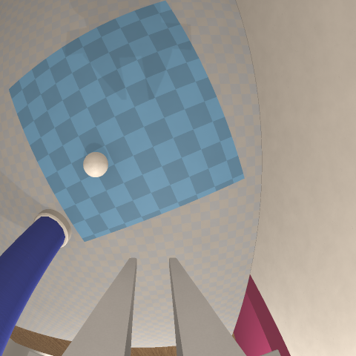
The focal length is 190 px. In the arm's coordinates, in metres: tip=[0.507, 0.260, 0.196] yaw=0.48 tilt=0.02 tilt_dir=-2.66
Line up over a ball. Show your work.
Ball: pixel (95, 163)
Going straight down, the gripper lands at: (154, 176)
Gap right in the picture ≈ -0.093 m
Gap up in the picture ≈ 0.030 m
Picture right, in the arm's axes = (cos(yaw), sin(yaw)) = (cos(0.48), sin(0.48)) = (0.887, 0.462)
Picture up, in the arm's axes = (-sin(yaw), cos(yaw)) = (-0.462, 0.887)
Move = gap right * picture right + gap up * picture up = -0.093 * (0.887, 0.462) + 0.030 * (-0.462, 0.887) = (-0.096, -0.016) m
Target = tip + move = (0.507, 0.260) + (-0.096, -0.016) = (0.411, 0.244) m
Distance to move = sqrt((-0.096)^2 + (-0.016)^2) = 0.097 m
Lined up before the move (within 0.02 m)? 0.097 >= 0.02, so no
